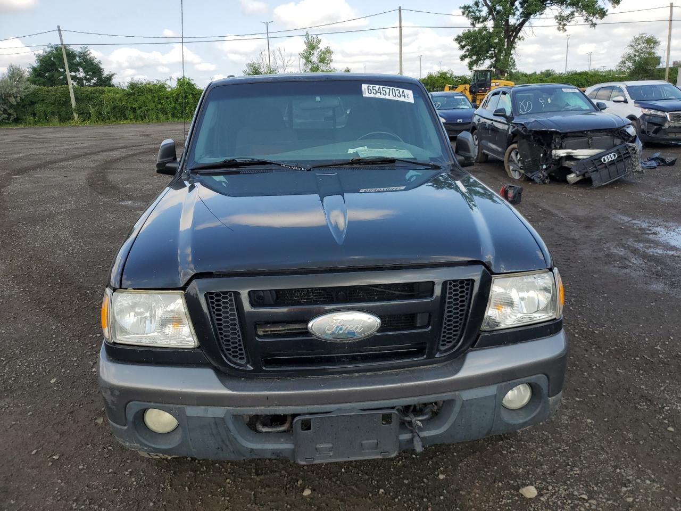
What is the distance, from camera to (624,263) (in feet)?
17.3

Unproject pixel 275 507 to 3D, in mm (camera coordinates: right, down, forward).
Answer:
(-276, 1074, 2289)

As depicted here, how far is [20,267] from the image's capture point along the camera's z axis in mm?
5555

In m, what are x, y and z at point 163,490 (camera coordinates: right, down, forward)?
(-0.79, 1.05, 2.39)

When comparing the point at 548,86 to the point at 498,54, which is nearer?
the point at 548,86

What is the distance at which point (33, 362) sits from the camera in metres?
3.57

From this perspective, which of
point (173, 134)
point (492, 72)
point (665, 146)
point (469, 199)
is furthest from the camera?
point (492, 72)

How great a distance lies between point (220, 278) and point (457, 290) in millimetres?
862

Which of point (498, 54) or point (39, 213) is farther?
point (498, 54)

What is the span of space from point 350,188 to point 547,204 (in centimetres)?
623

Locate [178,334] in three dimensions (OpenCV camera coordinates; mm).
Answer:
(-597, 291, 1979)

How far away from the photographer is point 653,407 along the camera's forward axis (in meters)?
2.89

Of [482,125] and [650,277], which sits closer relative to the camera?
[650,277]

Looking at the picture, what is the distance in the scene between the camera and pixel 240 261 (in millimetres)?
1925

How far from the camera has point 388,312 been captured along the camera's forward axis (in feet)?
6.31

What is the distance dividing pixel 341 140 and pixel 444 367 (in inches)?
66.9

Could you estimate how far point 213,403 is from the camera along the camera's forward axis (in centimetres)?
190

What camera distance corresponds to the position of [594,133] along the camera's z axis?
29.2ft

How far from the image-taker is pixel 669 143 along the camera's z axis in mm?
13469

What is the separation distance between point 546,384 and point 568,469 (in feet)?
2.17

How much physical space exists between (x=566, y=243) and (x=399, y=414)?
15.4 ft

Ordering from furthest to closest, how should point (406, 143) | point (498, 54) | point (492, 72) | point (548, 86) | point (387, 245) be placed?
1. point (498, 54)
2. point (492, 72)
3. point (548, 86)
4. point (406, 143)
5. point (387, 245)

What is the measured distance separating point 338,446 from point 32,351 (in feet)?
9.10
